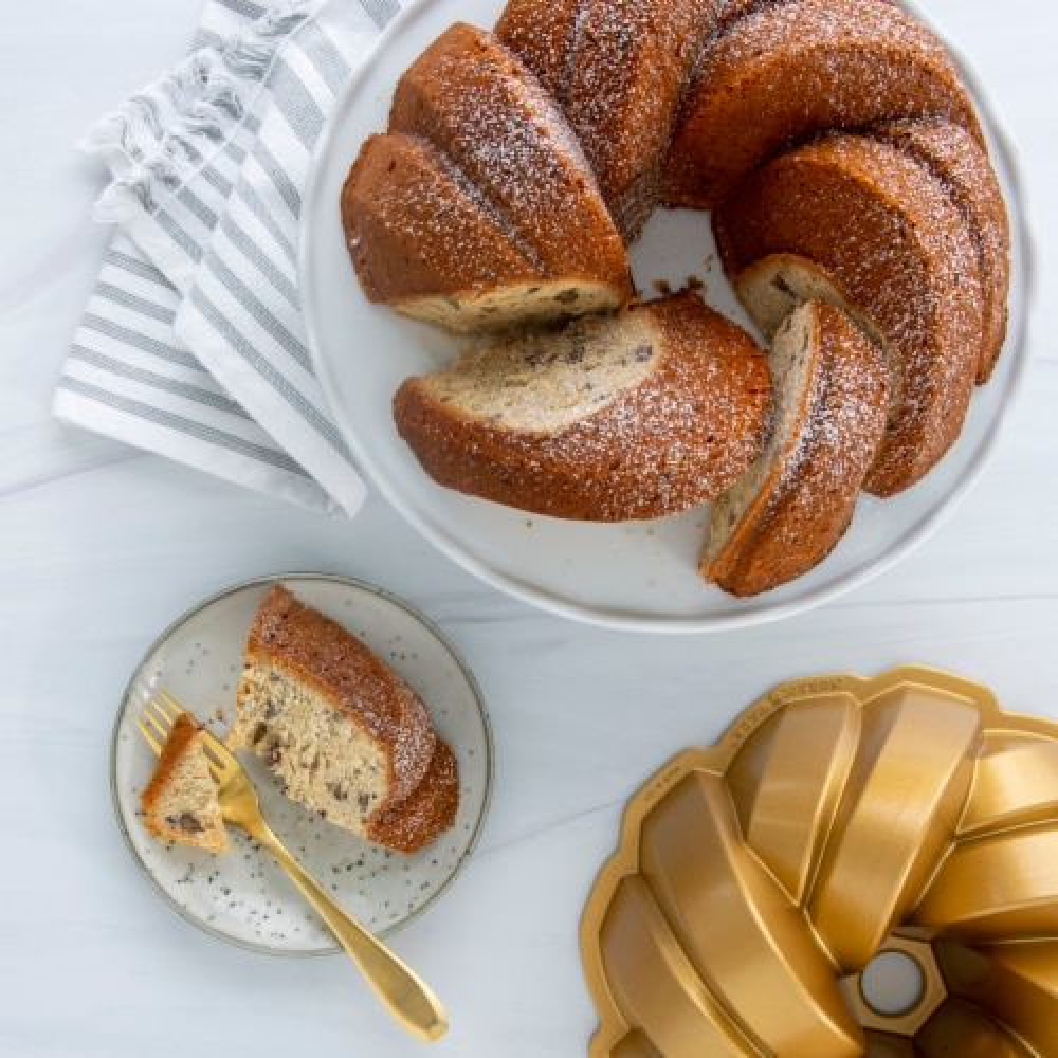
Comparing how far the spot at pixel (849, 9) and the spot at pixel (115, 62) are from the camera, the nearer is the spot at pixel (849, 9).
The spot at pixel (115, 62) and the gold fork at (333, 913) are 37.3 cm apart.
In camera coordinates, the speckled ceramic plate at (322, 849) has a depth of 82.8 cm.
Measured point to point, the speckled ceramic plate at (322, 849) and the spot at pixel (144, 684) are 10.5 cm apart.
